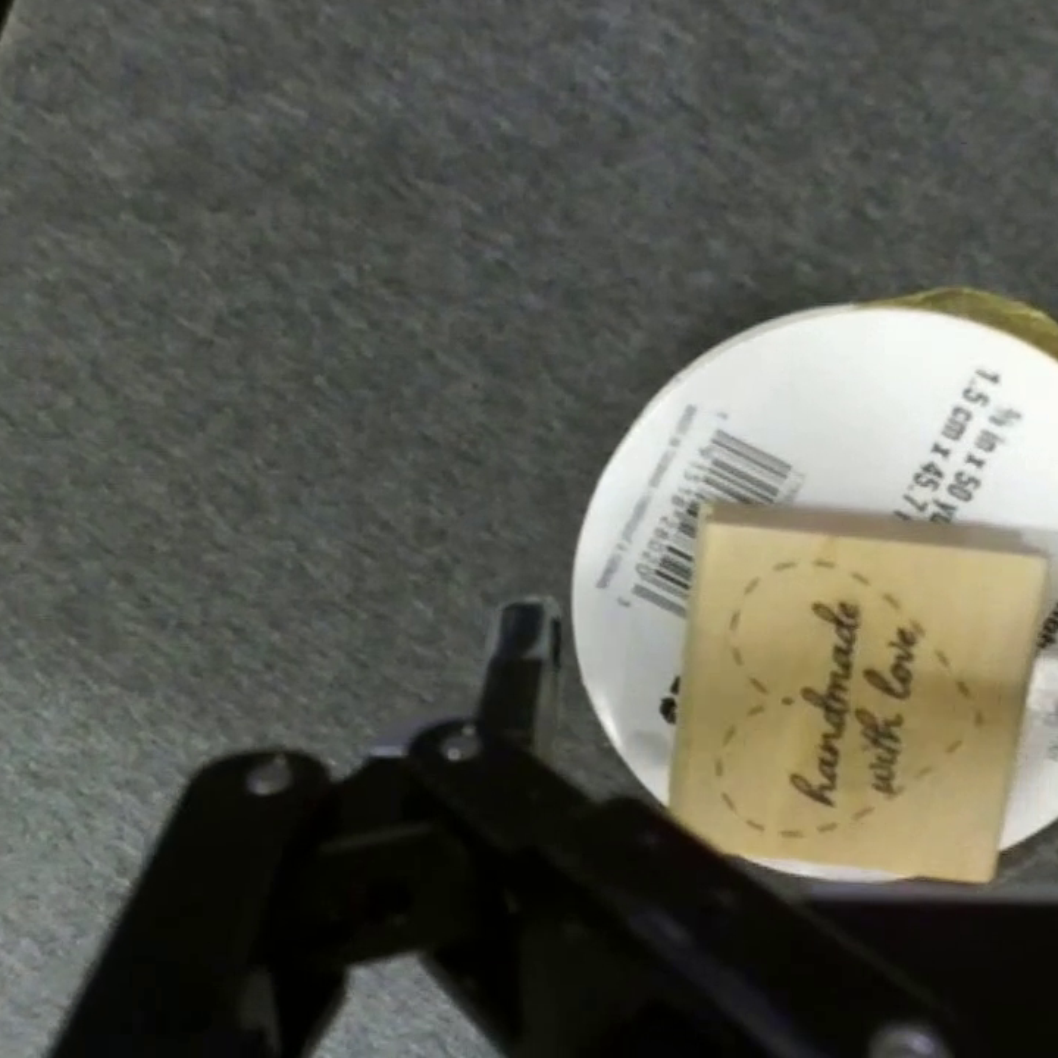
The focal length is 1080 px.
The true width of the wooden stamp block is 5.0 centimetres.
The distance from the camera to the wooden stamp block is 15.8 centimetres.
